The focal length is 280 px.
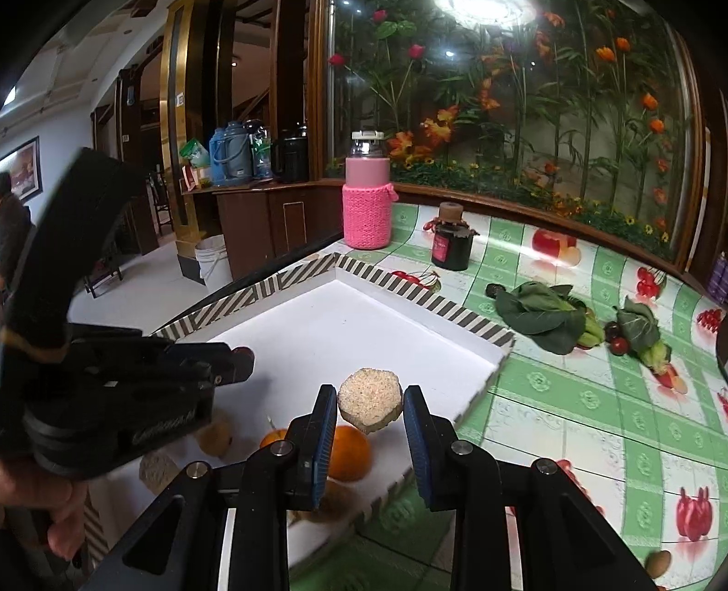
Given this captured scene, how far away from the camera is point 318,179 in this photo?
50.50 inches

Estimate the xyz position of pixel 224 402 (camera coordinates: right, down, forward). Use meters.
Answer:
(-0.107, 0.080, 0.187)

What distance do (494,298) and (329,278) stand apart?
0.203m

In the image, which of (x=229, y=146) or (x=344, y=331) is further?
(x=229, y=146)

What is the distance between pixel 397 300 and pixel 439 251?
0.473 feet

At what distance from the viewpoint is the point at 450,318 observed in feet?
0.796

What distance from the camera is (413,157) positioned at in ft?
3.609

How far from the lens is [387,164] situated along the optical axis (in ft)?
1.298

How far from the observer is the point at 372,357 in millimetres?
233

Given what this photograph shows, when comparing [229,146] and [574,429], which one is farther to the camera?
[229,146]

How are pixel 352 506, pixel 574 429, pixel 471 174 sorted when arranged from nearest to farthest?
pixel 352 506, pixel 574 429, pixel 471 174

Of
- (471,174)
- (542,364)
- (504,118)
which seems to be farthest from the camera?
(471,174)

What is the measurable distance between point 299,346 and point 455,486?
0.202 metres

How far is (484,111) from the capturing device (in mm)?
885

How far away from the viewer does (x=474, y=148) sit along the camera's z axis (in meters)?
0.997

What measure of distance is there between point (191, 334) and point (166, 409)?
0.179 m

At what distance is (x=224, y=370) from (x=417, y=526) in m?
0.141

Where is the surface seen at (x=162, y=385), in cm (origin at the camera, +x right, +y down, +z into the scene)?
(-8.0, 3.3, 8.7)

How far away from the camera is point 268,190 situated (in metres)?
1.235

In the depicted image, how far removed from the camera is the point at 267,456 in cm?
6.9

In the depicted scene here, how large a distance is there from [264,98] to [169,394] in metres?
1.908

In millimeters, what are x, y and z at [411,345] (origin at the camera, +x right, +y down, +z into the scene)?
(42, 44, 247)

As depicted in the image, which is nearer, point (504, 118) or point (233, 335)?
point (233, 335)
